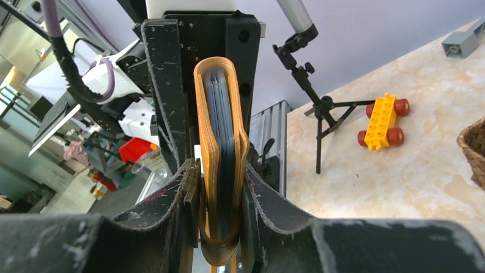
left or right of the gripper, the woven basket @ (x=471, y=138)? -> right
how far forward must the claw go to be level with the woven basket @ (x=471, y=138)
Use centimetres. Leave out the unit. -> 9.3
